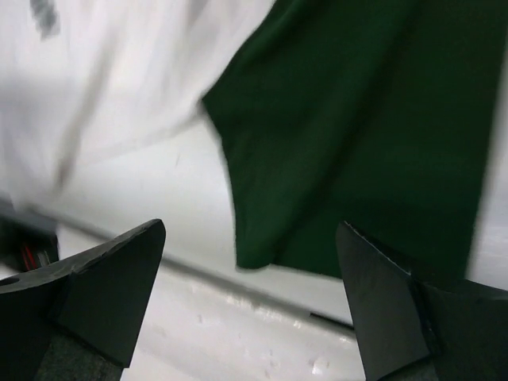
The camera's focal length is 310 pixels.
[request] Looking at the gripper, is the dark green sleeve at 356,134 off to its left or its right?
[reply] right
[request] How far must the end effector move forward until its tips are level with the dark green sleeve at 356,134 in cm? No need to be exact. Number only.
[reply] 9
